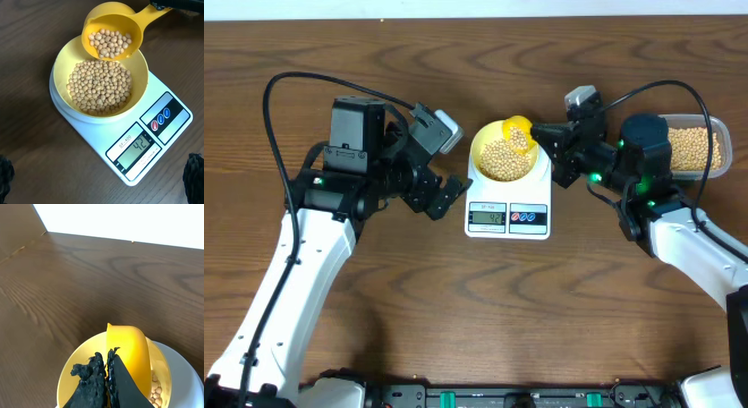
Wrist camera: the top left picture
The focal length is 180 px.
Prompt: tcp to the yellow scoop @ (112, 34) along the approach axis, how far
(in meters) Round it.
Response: 0.14 m

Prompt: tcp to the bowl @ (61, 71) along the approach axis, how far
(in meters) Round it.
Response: 0.17 m

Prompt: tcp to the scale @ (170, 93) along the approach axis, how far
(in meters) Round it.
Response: 0.21 m

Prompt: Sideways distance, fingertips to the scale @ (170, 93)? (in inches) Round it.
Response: 4 in to the right

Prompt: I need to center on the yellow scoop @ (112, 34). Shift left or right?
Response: right

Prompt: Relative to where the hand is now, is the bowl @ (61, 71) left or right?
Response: left

